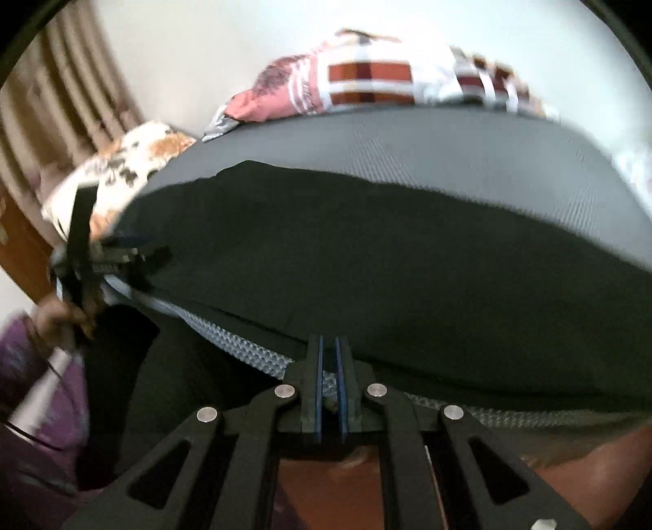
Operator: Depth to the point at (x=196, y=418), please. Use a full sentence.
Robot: In camera coordinates, the point at (x=196, y=418) has a depth of 0.06 m.
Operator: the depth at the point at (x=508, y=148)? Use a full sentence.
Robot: The point at (x=508, y=148) lies at roughly 0.25 m from the camera.
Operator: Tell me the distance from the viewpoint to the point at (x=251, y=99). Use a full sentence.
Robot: In camera coordinates, the point at (x=251, y=99) has a depth of 0.55 m.
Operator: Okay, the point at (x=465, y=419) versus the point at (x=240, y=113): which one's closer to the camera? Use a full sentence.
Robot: The nearer to the camera, of the point at (x=465, y=419) and the point at (x=240, y=113), is the point at (x=465, y=419).
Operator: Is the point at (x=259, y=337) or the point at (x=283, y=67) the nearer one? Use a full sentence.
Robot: Comparing the point at (x=259, y=337) and the point at (x=283, y=67), the smaller distance from the camera belongs to the point at (x=259, y=337).
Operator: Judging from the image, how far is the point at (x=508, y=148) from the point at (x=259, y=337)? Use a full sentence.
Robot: From the point at (x=508, y=148) to the point at (x=259, y=337) it is 0.38 m.
